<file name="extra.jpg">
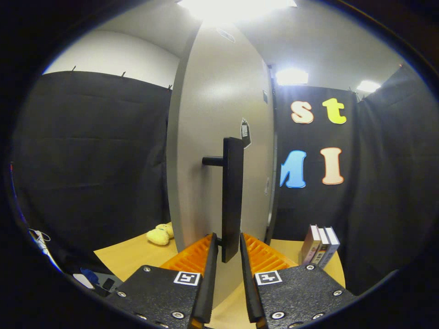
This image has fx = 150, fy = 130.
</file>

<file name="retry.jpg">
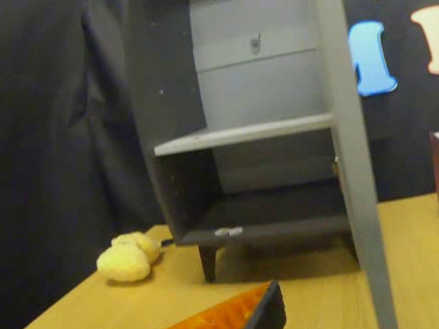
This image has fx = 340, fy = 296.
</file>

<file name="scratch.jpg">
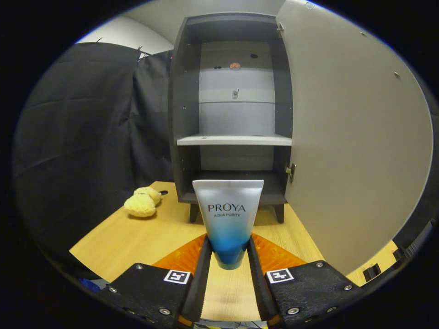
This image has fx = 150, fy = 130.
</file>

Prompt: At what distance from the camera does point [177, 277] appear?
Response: Its depth is about 5.6 cm.

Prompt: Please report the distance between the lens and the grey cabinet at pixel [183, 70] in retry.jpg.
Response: That's 74.2 cm.

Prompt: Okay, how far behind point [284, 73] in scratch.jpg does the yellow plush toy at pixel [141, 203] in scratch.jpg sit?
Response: 12.8 cm, approximately.

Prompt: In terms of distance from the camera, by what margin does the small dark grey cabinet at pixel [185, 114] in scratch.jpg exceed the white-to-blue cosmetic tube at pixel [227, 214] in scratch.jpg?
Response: Roughly 35.8 cm.

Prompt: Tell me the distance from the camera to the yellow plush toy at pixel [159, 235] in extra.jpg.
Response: 64.7 cm, roughly.

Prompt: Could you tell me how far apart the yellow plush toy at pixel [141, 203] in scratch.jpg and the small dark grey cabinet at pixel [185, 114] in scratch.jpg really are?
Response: I'd say 40.7 cm.

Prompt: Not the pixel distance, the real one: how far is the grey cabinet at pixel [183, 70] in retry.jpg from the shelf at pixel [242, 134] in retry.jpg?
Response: approx 30.8 cm

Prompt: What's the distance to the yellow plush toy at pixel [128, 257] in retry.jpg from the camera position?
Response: Close to 72.3 cm.

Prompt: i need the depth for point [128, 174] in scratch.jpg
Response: 89.6 cm or so.

